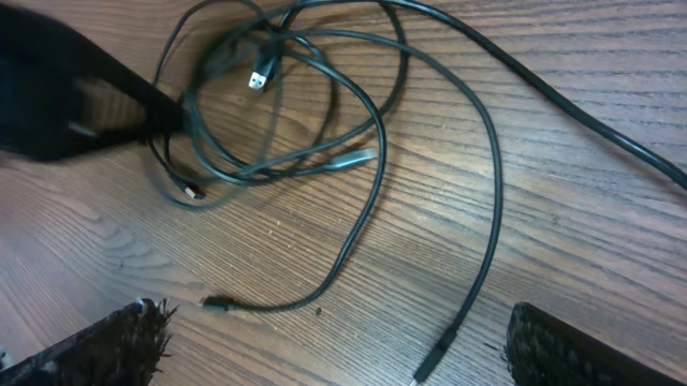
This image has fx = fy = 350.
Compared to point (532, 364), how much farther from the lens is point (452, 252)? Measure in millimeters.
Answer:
Compared with point (532, 364), point (452, 252) is farther from the lens by 120 mm.
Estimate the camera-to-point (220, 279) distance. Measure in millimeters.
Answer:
The depth of point (220, 279) is 296 mm.
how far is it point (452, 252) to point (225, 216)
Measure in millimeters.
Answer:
Measured in 3D, the distance from point (452, 252) to point (225, 216) is 187 mm.
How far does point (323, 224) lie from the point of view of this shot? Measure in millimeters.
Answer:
Seen from the camera, point (323, 224) lies at a depth of 249 mm.
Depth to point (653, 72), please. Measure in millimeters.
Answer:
The range from the camera to point (653, 72) is 164 mm.
